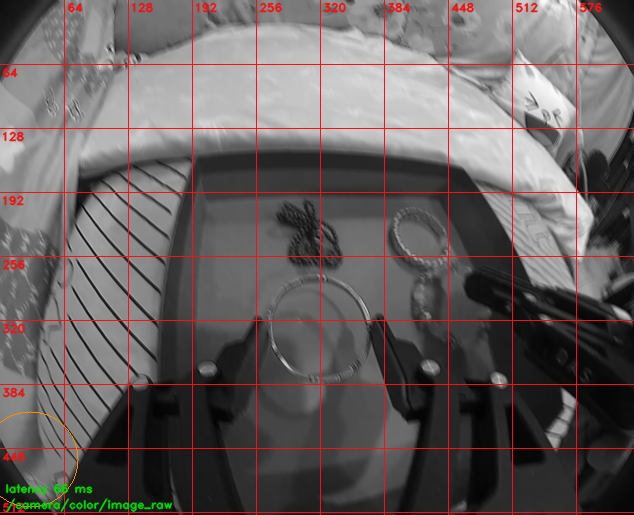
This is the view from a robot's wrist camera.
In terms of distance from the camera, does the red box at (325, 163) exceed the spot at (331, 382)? yes
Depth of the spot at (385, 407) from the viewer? The spot at (385, 407) sits about 125 millimeters away.
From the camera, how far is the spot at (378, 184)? 201 millimeters, roughly.
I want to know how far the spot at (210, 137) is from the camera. Depth: 185 millimeters.
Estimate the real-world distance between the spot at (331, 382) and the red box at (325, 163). ~151 millimeters
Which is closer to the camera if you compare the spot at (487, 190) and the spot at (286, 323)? Going with the spot at (286, 323).
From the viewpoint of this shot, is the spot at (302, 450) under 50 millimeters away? no
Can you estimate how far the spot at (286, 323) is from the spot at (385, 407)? About 82 millimeters, straight-line.
